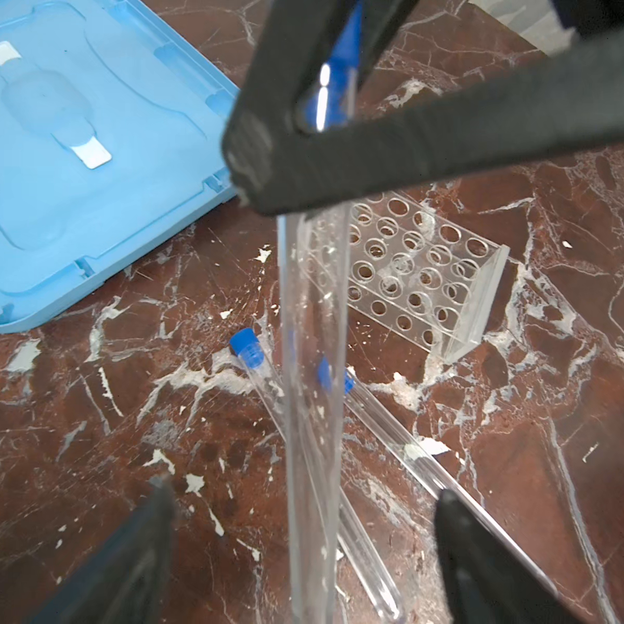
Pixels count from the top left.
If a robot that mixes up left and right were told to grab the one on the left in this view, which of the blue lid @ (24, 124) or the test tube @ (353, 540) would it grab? The test tube
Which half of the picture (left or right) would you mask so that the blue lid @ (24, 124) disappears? Left
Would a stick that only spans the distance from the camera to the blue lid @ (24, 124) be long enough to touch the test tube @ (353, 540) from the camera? Yes
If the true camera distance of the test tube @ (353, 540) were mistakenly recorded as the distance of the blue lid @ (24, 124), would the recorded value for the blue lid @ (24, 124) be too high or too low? Too low
